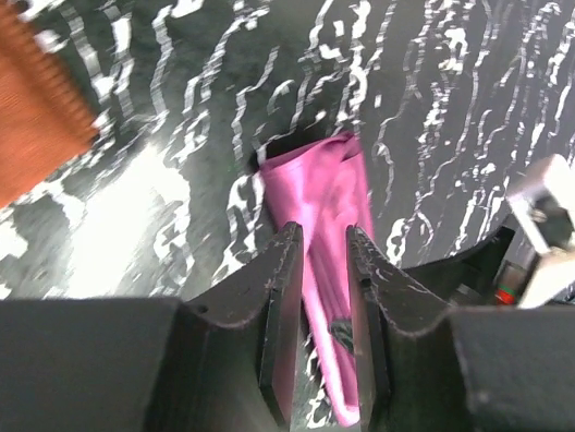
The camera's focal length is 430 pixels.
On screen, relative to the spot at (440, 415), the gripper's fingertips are higher.
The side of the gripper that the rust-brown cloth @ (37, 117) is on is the left.
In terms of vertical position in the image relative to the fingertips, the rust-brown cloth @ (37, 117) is further up.
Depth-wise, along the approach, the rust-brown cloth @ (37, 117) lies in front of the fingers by 0.069 metres.
